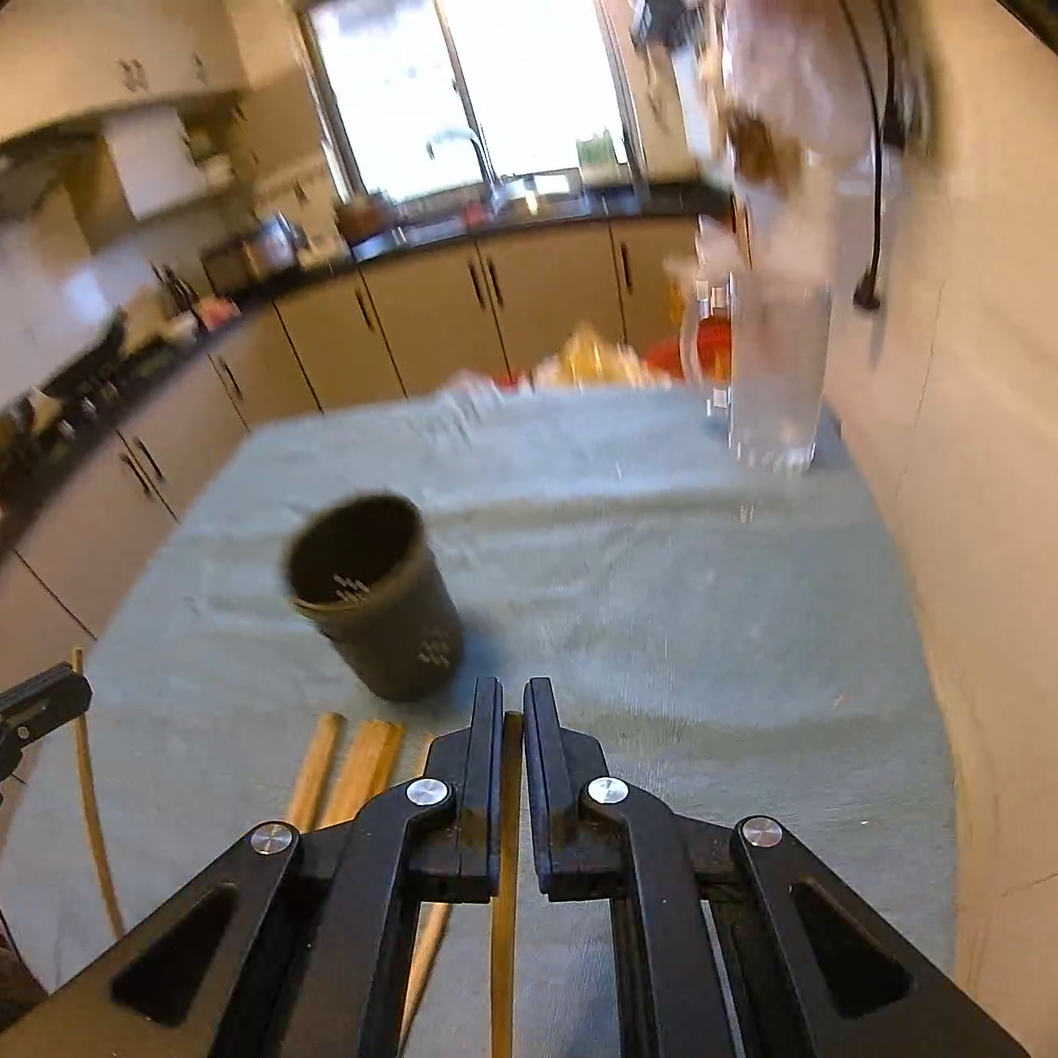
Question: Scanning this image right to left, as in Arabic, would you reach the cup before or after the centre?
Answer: after

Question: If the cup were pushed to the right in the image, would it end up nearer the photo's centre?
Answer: yes

